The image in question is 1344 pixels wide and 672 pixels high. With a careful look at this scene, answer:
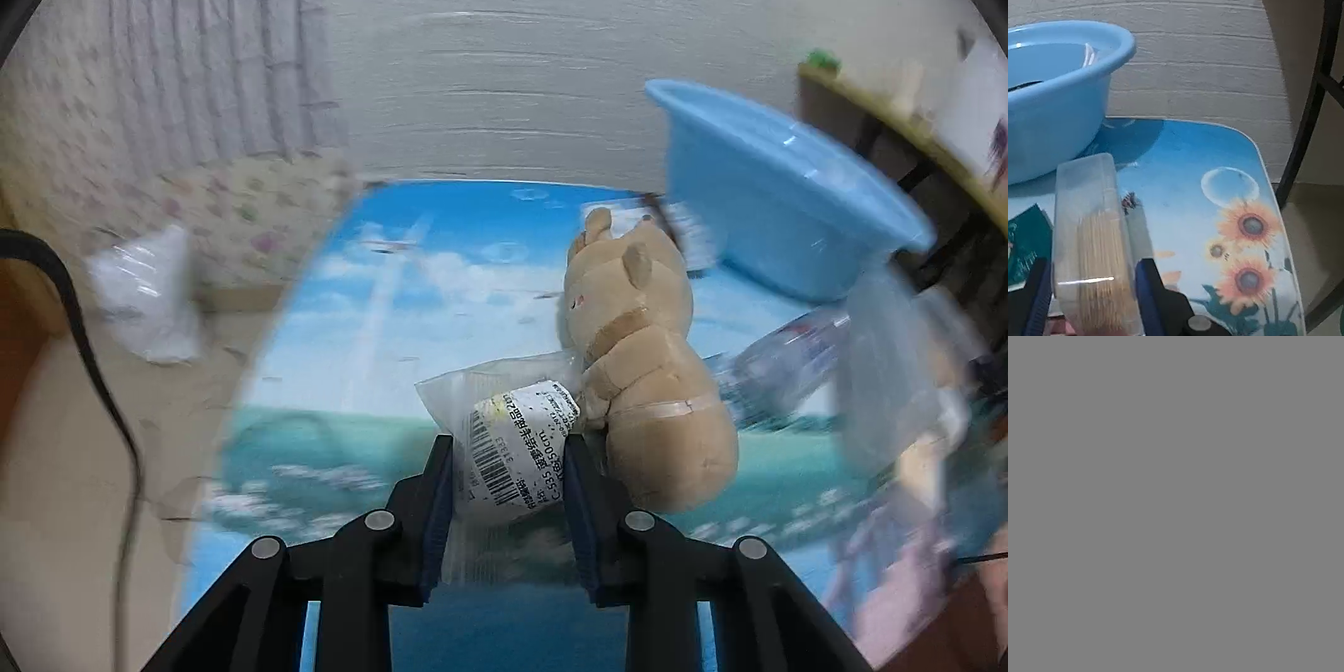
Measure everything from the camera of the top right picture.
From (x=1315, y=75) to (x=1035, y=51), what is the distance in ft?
1.950

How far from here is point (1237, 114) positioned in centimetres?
82.2

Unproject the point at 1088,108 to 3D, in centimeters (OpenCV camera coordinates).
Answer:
(-6.6, -4.7, 22.2)

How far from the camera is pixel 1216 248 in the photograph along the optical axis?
0.198 m

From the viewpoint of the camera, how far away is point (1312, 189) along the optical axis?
3.345 feet

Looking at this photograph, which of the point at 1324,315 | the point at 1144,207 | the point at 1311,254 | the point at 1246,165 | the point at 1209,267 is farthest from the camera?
the point at 1311,254

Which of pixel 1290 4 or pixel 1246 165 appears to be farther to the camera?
pixel 1290 4

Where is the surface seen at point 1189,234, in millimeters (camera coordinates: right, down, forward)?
(10, 45, 206)

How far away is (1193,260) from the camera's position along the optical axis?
0.619 ft

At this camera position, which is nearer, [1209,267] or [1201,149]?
[1209,267]

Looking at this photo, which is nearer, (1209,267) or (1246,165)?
(1209,267)

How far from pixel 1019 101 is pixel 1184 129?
0.190m

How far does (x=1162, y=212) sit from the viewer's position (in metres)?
0.220

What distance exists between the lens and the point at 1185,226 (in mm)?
211

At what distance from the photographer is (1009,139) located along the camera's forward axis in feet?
0.595

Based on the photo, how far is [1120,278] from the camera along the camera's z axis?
10.0cm

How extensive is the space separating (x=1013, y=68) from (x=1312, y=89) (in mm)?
630

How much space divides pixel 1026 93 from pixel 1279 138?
2.700ft

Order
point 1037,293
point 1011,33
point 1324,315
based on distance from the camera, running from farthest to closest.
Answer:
point 1324,315 > point 1011,33 > point 1037,293

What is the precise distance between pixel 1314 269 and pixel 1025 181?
0.867 m

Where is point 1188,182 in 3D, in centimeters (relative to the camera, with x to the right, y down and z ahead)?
(1.0, 1.2, 24.9)

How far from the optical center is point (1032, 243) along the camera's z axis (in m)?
0.176

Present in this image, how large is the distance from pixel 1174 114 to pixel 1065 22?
512 mm
